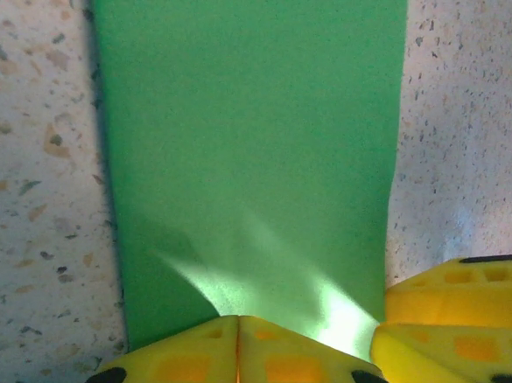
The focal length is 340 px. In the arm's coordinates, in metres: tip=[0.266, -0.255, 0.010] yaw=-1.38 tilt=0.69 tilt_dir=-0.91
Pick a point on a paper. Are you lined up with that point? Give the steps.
Paper: at (250, 149)
Going straight down, the gripper lands at: (235, 332)
Error right in the image ~ 0.005 m
Error up in the image ~ 0.050 m
Image right, in the arm's axes = (cos(yaw), sin(yaw)) = (cos(-1.38), sin(-1.38)) = (0.190, -0.982)
Image up, in the arm's axes = (-sin(yaw), cos(yaw)) = (0.982, 0.190)
Move = error right * image right + error up * image up = 0.005 * (0.190, -0.982) + 0.050 * (0.982, 0.190) = (0.050, 0.005) m
Target = tip + move = (0.266, -0.255) + (0.050, 0.005) = (0.316, -0.250) m
Length of the move = sqrt(0.050**2 + 0.005**2) = 0.050 m
Lined up (within 0.02 m)? 0.050 >= 0.02, so no
